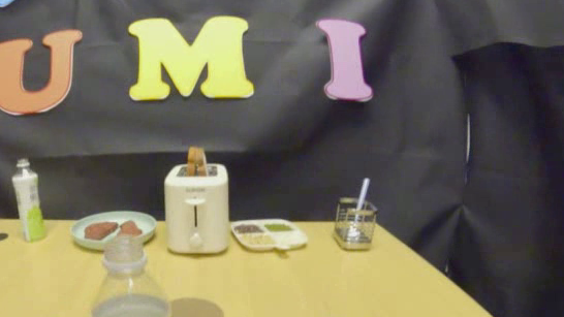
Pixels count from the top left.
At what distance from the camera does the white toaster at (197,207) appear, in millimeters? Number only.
576

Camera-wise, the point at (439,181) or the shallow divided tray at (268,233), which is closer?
shallow divided tray at (268,233)

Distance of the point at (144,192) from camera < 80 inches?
yes

